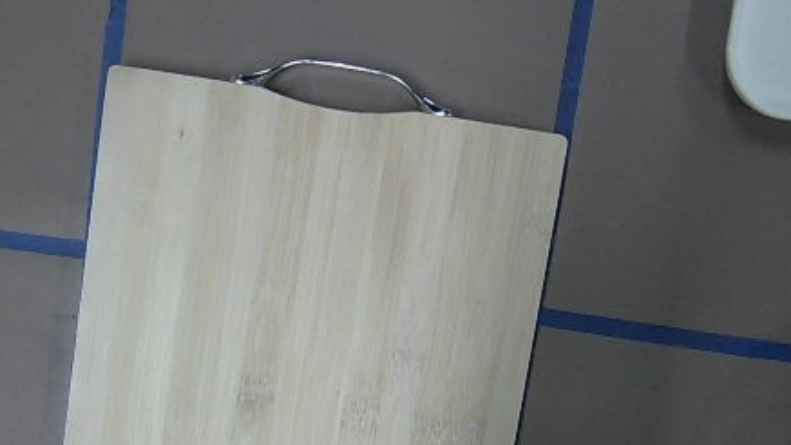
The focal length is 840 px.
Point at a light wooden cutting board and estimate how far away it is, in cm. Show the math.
Pixel: (310, 389)
Edges: (72, 363), (518, 418)
Apparent span = √((518 − 72)² + (418 − 363)²) = 449 px
Real span ≈ 24.5 cm
Distance from the camera = focal length × real span ÷ apparent span = 840 × 24.5 ÷ 449 = 45.8 cm
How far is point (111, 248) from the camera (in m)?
0.452
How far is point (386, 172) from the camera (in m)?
0.441
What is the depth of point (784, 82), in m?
0.427
